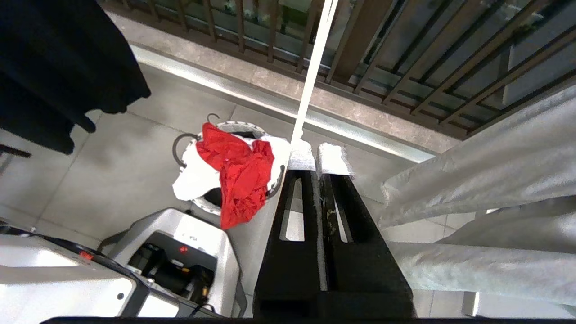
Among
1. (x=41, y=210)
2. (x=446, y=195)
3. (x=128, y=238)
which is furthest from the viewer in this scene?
(x=41, y=210)

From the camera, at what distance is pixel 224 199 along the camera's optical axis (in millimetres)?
1021

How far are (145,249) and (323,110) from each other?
0.885 metres

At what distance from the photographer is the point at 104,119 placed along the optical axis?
1417mm

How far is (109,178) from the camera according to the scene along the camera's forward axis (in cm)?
136.1

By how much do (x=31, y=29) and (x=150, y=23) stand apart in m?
0.780

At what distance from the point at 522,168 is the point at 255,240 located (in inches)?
41.97

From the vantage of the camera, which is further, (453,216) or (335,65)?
(453,216)

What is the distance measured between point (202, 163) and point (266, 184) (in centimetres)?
25.6

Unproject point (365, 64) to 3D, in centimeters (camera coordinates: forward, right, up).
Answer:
(107.3, 27.6, 36.3)

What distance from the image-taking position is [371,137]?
1.347 m

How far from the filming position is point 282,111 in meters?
1.401

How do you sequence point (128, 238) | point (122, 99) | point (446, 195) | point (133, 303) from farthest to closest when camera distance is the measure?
1. point (128, 238)
2. point (122, 99)
3. point (446, 195)
4. point (133, 303)

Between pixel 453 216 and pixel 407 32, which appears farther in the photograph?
pixel 453 216

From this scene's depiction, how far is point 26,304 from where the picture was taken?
27.8cm

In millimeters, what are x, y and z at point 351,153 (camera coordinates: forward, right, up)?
(1462, 306, 49)

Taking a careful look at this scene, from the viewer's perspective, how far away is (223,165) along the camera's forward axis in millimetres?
1030

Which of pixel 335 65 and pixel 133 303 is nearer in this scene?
pixel 133 303

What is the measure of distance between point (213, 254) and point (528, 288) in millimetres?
946

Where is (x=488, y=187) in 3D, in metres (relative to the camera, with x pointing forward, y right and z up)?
(0.534, 0.364, -0.045)

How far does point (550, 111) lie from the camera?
0.476 metres

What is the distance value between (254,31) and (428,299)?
4.457ft

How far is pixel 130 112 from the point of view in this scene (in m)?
1.431
